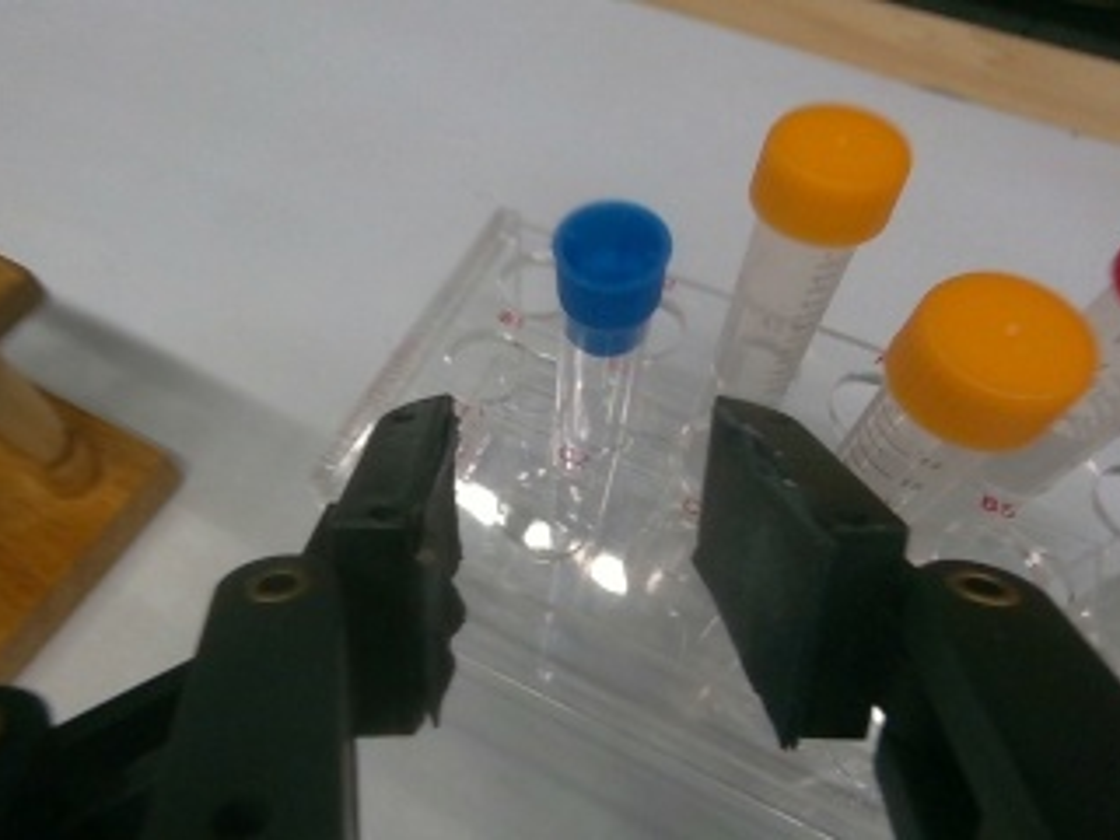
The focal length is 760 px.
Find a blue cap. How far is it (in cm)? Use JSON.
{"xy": [614, 239], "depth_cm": 10.6}
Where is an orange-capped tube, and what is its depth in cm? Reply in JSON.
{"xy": [831, 180], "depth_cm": 10.7}
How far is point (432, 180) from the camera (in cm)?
28.5
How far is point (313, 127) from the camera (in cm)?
30.2
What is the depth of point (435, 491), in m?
0.081
